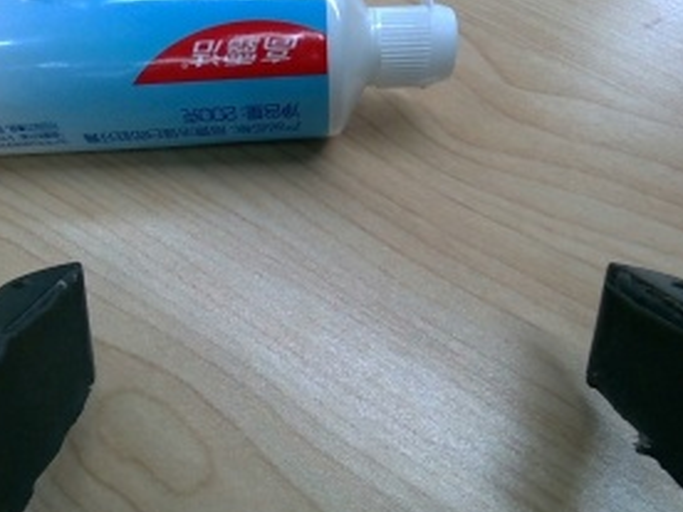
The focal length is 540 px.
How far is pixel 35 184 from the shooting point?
0.393 feet

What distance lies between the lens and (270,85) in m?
0.10

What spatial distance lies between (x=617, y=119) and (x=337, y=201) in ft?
0.25

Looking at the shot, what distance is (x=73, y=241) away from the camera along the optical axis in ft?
0.37

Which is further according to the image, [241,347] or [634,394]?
[241,347]

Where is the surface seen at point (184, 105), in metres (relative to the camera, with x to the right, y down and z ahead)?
(-0.032, -0.030, 0.106)

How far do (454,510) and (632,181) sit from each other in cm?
8.6

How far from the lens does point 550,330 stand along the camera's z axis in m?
0.11

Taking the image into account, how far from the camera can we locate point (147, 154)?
0.413 ft

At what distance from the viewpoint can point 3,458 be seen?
0.195 feet

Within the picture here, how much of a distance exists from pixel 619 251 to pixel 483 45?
6.6cm

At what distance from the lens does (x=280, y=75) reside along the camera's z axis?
103 mm

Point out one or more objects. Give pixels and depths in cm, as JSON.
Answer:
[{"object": "toothpaste tube", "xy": [65, 60], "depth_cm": 10.0}, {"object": "ridged cap", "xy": [412, 40], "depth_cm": 11.3}]

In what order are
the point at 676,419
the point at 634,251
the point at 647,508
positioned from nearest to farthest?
1. the point at 676,419
2. the point at 647,508
3. the point at 634,251

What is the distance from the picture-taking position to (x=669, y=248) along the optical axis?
124 mm

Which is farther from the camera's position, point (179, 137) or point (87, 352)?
point (179, 137)

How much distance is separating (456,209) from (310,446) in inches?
2.41

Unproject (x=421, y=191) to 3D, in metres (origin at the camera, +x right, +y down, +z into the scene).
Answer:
(0.018, -0.015, 0.126)
